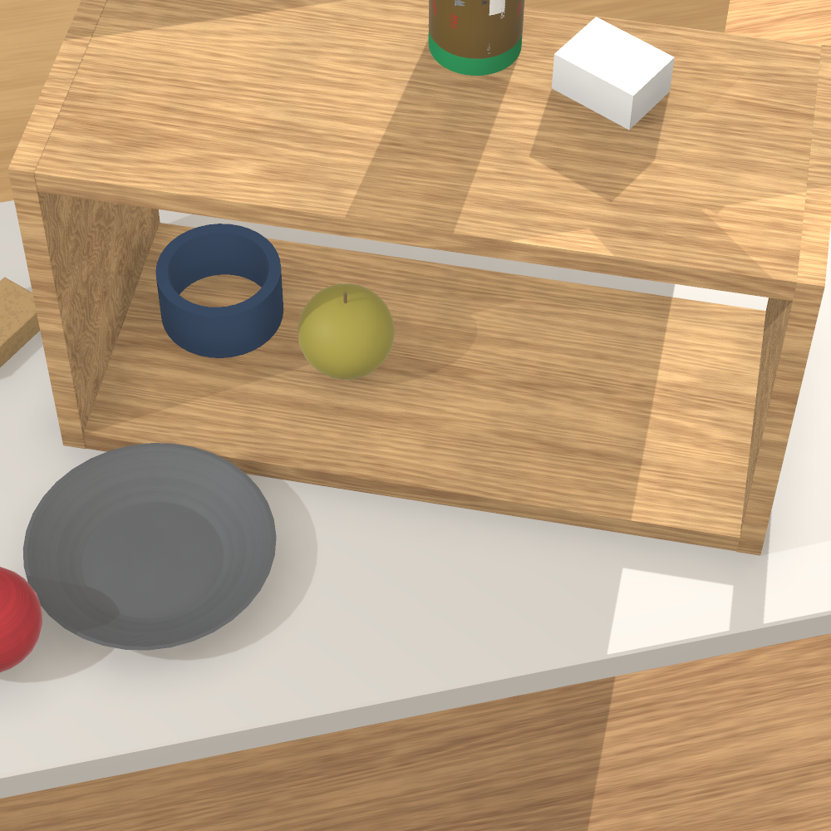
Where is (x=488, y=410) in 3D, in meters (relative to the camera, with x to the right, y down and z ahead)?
(0.054, -0.004, 1.570)

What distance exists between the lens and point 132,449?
1.536 meters

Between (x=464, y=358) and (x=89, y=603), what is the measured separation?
34.1 centimetres

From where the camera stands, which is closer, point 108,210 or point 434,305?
point 108,210

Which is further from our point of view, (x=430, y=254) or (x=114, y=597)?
(x=430, y=254)

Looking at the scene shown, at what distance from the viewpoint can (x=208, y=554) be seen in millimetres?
1503

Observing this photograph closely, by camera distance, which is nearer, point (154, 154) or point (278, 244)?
point (154, 154)

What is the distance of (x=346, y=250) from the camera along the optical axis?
5.474ft

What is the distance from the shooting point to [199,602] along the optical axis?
1478mm

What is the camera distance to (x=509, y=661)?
4.775 ft

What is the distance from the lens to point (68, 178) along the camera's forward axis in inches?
52.72

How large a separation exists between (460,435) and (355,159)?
0.919ft

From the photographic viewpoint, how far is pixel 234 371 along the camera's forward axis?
1.591 metres

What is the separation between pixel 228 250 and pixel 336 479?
0.215 m

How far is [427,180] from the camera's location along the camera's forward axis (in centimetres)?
134.0

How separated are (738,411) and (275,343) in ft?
1.153

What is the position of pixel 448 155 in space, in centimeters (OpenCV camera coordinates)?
(2.1, -16.6, 135.4)

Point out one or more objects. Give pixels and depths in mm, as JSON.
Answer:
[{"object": "block", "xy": [612, 72], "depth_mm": 1359}]
